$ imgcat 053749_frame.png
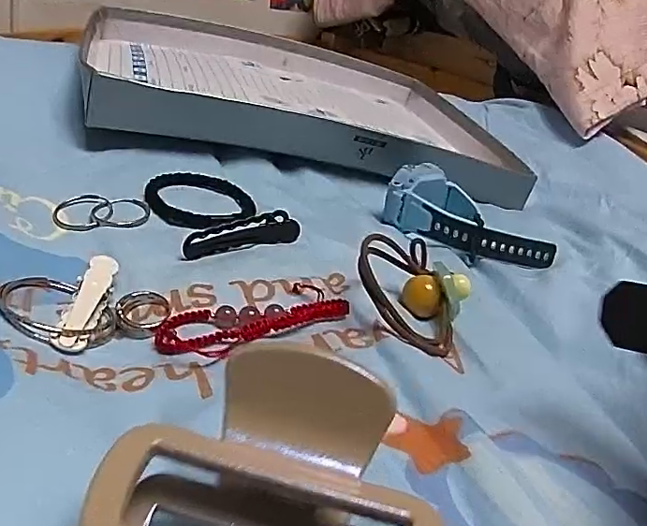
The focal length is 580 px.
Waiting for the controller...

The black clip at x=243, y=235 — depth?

10.4in

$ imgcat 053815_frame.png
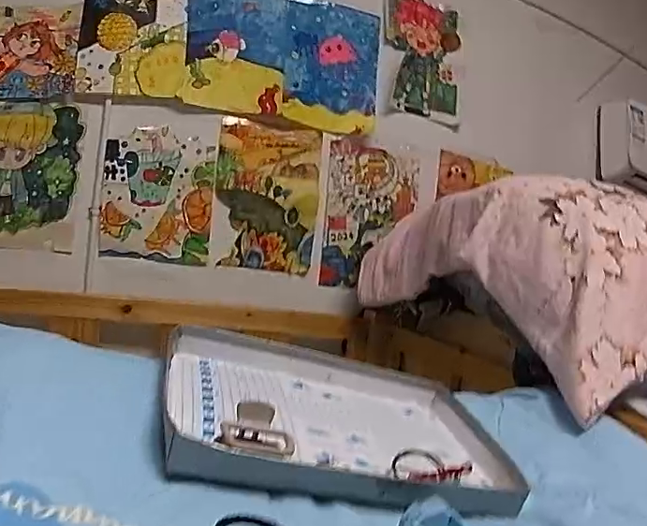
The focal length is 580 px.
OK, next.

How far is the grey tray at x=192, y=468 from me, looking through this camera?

16.4in

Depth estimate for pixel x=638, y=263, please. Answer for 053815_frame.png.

31.6in

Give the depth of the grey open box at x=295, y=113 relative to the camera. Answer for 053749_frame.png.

14.1in

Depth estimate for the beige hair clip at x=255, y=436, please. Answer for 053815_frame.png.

17.9in

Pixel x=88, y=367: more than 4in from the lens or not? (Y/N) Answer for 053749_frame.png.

Y

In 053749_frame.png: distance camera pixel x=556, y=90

25.2in

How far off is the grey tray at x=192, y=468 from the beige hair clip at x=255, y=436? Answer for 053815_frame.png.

2.4in

